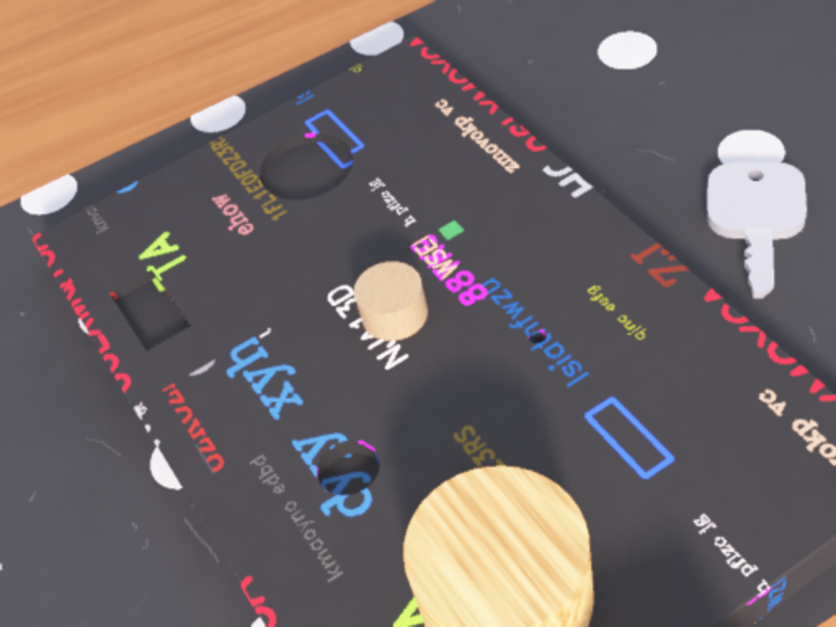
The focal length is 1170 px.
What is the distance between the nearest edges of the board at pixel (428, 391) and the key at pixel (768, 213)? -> 1.2 centimetres
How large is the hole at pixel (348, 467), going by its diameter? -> 1.4 centimetres
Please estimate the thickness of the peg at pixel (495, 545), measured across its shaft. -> 3.3 centimetres
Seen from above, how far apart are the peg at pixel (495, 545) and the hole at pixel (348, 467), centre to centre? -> 4.6 centimetres
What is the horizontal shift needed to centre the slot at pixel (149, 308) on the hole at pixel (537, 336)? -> 9.6 centimetres
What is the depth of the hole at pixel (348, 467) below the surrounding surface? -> 0.5 centimetres
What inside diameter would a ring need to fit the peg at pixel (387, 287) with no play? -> 1.6 centimetres
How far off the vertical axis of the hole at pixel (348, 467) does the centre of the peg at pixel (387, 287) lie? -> 4.2 centimetres
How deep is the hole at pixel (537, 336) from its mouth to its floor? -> 0.4 centimetres
